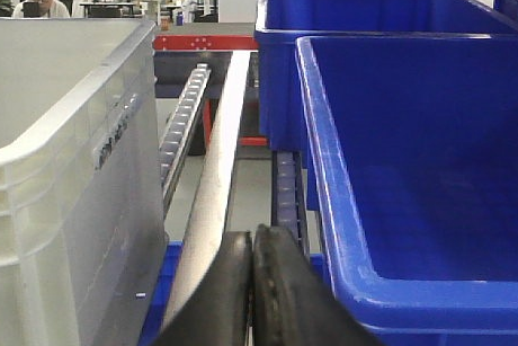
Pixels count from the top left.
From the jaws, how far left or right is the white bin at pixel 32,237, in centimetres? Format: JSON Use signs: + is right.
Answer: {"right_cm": -10.6}
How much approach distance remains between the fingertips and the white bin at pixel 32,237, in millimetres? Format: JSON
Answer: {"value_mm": 132}
